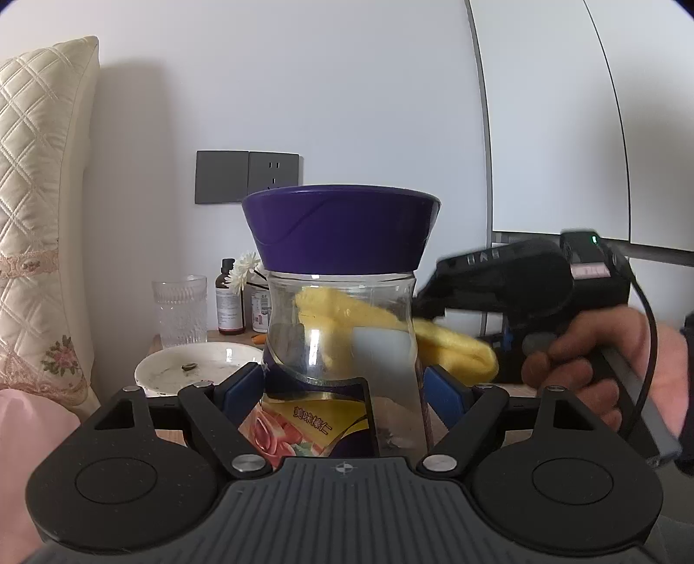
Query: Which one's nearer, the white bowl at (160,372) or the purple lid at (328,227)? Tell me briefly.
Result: The purple lid is closer.
